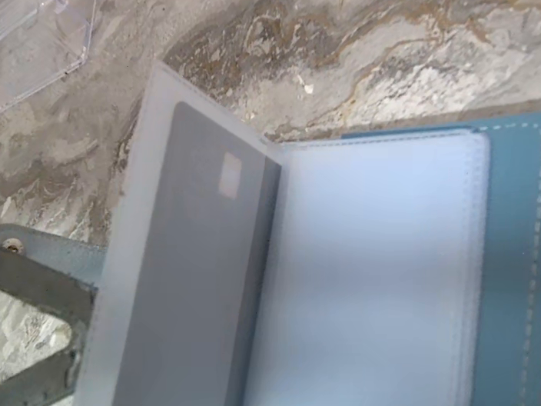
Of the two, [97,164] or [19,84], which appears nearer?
[97,164]

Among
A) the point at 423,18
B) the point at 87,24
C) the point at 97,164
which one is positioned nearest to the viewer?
the point at 423,18

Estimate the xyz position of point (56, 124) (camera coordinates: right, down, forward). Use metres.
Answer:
(-0.122, -0.042, 0.281)

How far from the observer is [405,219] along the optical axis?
13.1 cm

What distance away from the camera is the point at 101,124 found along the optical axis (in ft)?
0.827

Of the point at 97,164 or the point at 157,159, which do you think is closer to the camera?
the point at 157,159

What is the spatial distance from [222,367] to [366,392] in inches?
1.51

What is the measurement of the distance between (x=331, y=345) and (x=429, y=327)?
2.6 cm

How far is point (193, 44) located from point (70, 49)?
10.3 centimetres

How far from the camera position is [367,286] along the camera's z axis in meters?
0.133

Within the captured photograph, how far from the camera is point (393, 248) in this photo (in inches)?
5.16

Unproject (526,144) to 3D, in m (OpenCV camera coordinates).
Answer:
(0.057, -0.012, 0.120)

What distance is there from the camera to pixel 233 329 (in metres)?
0.142

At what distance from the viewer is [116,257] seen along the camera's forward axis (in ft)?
0.360

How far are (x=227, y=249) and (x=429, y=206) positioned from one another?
0.052 meters

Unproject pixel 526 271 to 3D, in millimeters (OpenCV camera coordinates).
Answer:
(53, 14, 113)

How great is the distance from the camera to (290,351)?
14.2 centimetres

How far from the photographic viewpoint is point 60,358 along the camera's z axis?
0.117 m

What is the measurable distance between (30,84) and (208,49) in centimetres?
15.4

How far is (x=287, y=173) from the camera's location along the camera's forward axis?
157 mm

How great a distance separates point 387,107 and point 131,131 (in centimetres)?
12.6

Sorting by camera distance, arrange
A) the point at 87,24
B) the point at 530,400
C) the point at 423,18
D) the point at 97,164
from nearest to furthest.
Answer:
the point at 530,400 < the point at 423,18 < the point at 97,164 < the point at 87,24

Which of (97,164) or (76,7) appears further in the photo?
(76,7)
